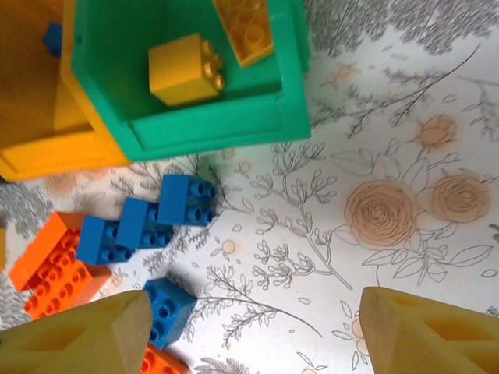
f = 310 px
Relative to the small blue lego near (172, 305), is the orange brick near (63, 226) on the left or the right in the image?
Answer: Left
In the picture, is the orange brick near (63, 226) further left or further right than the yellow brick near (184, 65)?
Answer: Left
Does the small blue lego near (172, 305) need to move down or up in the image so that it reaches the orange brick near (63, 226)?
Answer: Up
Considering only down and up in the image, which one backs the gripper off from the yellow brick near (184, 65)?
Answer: Down
